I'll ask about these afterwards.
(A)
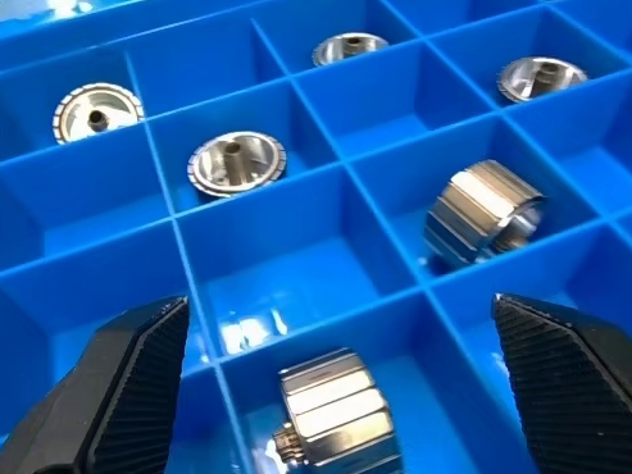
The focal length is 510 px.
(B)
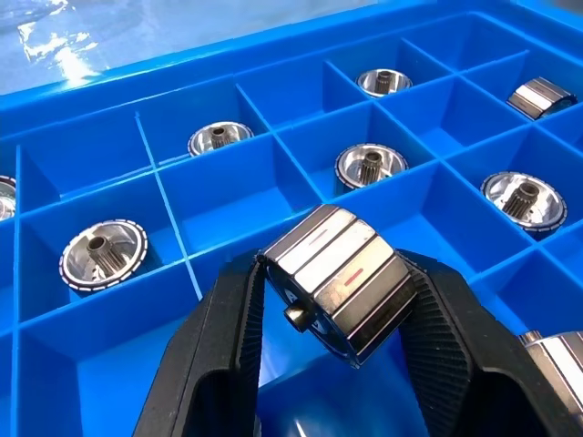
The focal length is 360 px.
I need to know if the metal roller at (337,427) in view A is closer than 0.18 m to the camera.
Yes.
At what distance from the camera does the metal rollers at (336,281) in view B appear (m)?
0.077 m.
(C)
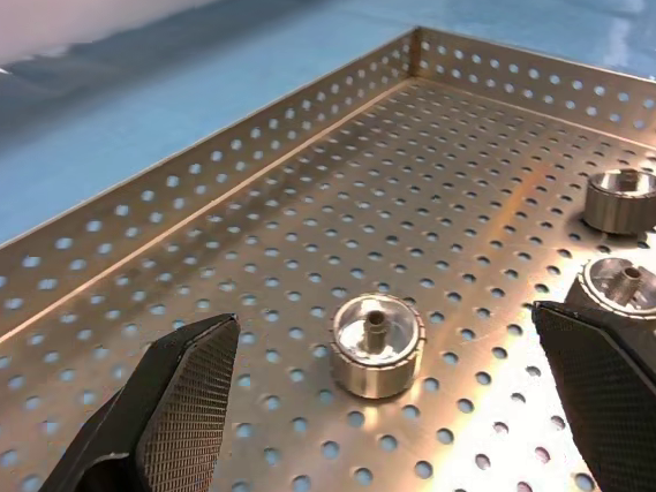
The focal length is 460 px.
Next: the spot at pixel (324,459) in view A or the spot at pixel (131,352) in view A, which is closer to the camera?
The spot at pixel (131,352) in view A.
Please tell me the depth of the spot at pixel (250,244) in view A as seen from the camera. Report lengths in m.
0.163 m.
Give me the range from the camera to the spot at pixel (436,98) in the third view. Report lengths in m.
0.368 m.
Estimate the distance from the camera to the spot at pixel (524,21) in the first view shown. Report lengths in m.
0.195 m.
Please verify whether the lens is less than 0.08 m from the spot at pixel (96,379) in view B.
No.
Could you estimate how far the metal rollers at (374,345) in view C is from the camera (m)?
0.181 m.
